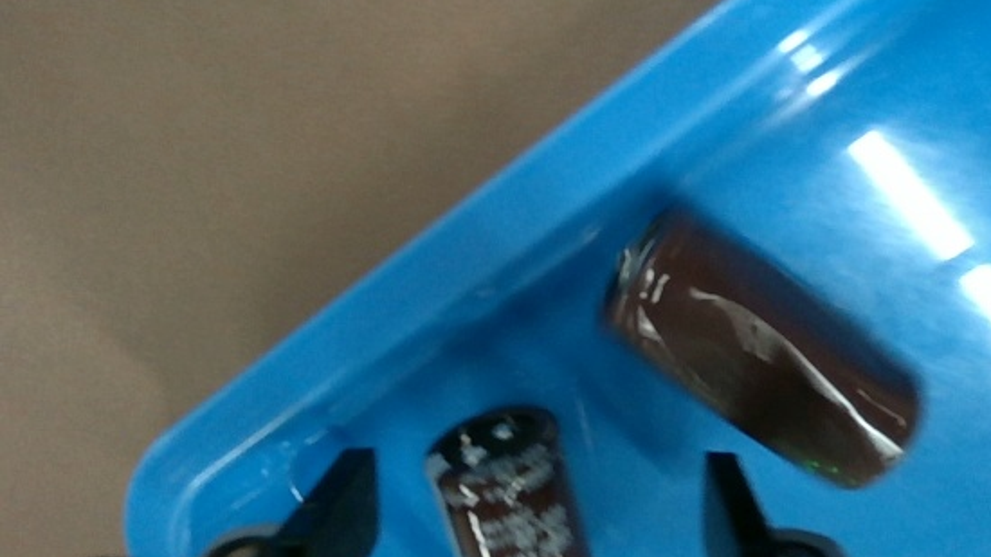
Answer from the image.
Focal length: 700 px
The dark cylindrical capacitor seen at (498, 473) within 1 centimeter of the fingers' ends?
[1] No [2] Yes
1
